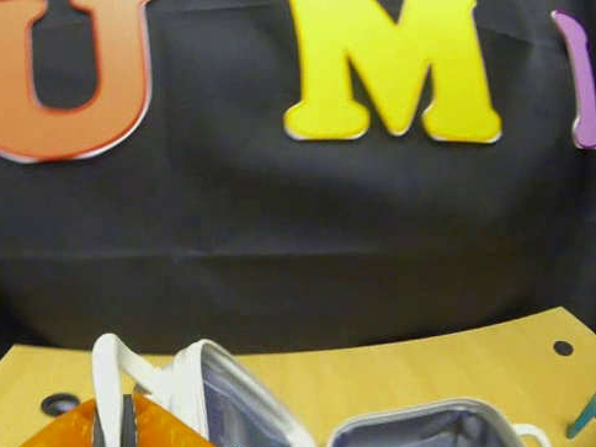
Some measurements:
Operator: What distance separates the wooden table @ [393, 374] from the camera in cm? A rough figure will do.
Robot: 54 cm
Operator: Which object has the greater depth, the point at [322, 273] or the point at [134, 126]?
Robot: The point at [322, 273]
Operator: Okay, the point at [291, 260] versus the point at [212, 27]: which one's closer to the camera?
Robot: The point at [212, 27]
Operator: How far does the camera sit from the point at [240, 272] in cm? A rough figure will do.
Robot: 54 cm
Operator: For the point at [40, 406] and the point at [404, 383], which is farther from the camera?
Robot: The point at [404, 383]
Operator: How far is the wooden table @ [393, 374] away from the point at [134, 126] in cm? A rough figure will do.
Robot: 54 cm
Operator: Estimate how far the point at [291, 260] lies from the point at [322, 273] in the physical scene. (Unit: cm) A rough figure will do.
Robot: 5 cm
